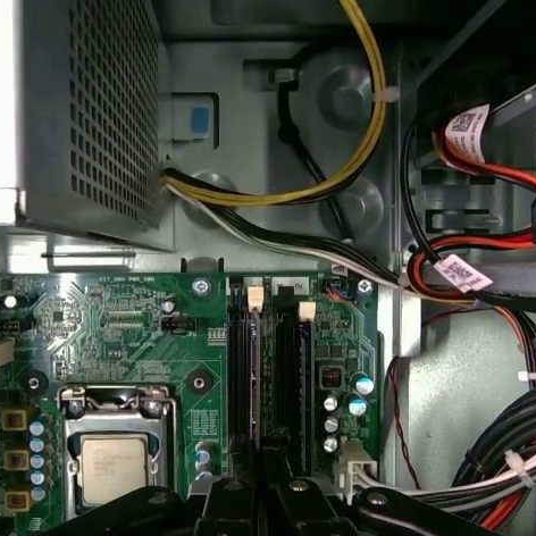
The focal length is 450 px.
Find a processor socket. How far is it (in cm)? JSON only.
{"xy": [120, 428], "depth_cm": 19.8}
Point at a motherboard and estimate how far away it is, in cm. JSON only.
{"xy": [32, 398], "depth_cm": 20.3}
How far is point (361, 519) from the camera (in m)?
0.092
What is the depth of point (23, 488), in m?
0.198
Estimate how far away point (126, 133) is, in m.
0.124
